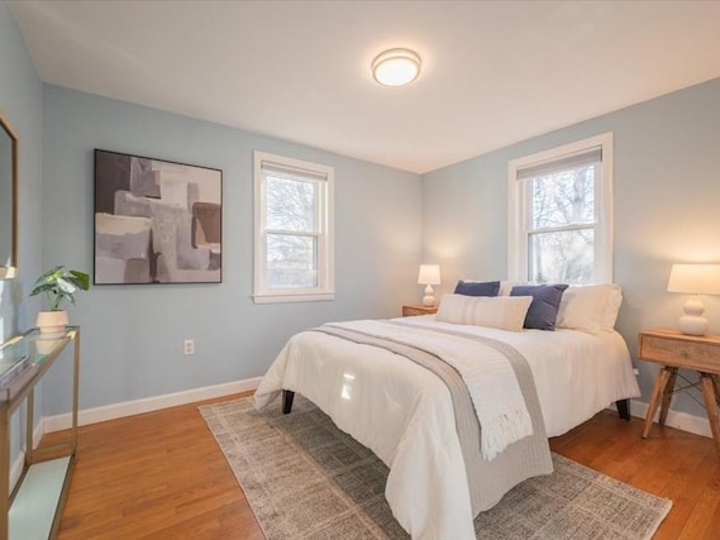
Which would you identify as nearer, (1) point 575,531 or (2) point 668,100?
(1) point 575,531

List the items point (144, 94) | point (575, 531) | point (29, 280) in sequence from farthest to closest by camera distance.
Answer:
point (144, 94) → point (29, 280) → point (575, 531)

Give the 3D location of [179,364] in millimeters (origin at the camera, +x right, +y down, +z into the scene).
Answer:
(-1506, 789, 2798)

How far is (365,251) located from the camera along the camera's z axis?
4.01 metres

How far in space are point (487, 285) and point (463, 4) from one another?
2129mm

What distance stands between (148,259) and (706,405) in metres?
3.92

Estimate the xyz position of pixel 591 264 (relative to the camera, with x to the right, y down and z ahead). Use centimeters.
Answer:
(203, -4, 300)

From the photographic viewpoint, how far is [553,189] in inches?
130

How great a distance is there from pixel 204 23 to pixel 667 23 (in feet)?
8.09

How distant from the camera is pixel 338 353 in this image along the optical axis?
79.6 inches

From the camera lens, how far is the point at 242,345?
3.13m

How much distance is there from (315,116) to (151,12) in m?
1.34

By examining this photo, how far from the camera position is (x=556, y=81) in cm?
236

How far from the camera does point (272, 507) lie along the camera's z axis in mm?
1583

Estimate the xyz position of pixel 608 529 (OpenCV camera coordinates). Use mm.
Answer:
(1060, 1110, 1465)

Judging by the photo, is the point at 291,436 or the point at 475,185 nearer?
the point at 291,436

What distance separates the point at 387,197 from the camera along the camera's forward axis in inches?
166

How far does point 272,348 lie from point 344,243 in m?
1.37

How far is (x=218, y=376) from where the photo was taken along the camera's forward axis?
9.81 feet

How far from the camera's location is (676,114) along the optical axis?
2.49 metres

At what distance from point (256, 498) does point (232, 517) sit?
13 centimetres

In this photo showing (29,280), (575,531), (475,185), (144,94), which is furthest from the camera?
(475,185)

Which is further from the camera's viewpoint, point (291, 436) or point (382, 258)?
point (382, 258)
